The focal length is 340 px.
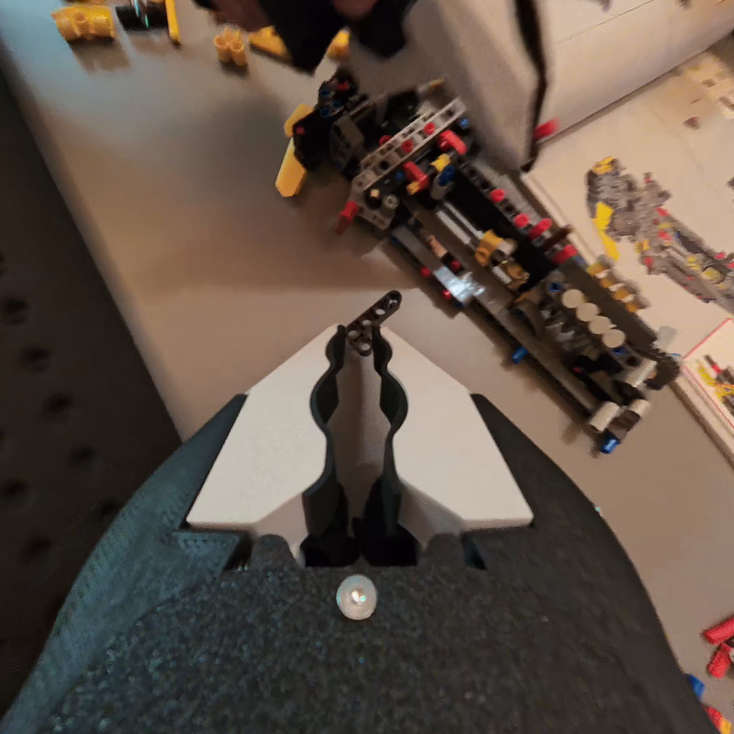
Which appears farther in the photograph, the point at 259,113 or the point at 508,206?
the point at 259,113

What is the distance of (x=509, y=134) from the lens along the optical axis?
11.7 cm

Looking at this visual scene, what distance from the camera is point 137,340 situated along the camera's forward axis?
6.04 inches

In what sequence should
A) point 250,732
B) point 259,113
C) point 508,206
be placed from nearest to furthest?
point 250,732
point 508,206
point 259,113

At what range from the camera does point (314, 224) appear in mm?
177

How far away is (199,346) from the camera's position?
0.16 metres

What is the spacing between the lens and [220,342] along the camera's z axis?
15.9 centimetres

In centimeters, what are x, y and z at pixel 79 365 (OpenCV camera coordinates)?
(-11.2, -0.1, 12.9)

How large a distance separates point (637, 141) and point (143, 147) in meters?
0.29

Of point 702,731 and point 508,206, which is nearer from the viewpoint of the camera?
point 702,731

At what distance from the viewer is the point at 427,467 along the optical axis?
0.07m

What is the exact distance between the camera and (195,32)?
7.29 inches

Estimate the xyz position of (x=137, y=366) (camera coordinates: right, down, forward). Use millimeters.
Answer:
(-99, 0, 144)

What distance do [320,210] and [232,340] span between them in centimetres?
8.3

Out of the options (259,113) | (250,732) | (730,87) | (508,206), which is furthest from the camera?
(730,87)

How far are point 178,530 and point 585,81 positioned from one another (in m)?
0.27

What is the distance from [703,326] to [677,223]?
0.07 metres

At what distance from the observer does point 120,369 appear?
13.8 centimetres

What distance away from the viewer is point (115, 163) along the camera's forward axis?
0.17m

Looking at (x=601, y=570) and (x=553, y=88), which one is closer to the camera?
(x=601, y=570)

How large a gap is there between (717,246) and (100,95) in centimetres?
36.1

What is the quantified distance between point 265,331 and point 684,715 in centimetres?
16.1

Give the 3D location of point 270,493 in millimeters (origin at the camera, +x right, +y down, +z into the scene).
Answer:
(-20, 26, 69)
